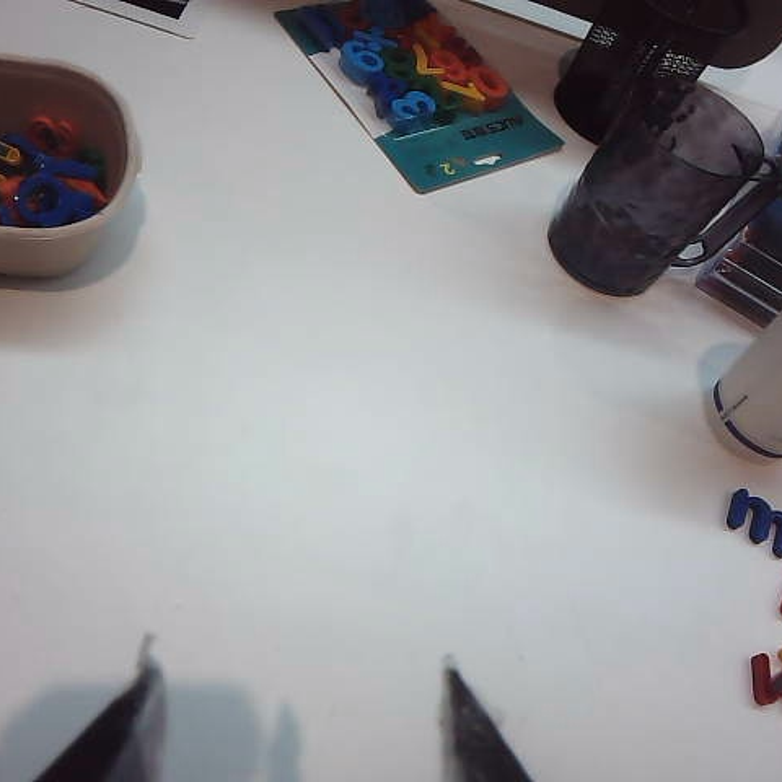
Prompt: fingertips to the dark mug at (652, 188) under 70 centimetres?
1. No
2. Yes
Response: 2. Yes

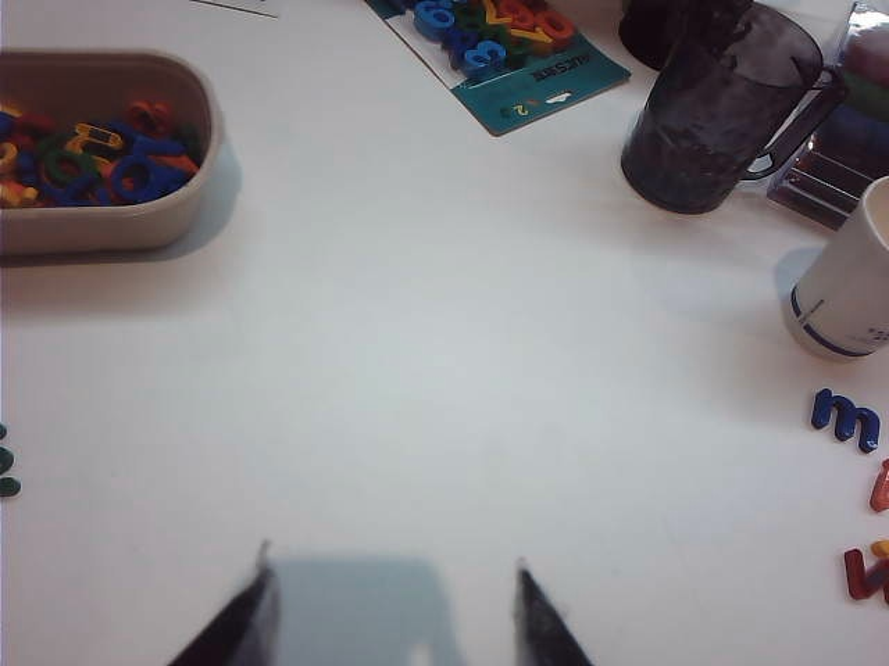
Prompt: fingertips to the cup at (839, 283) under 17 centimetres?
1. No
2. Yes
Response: 1. No

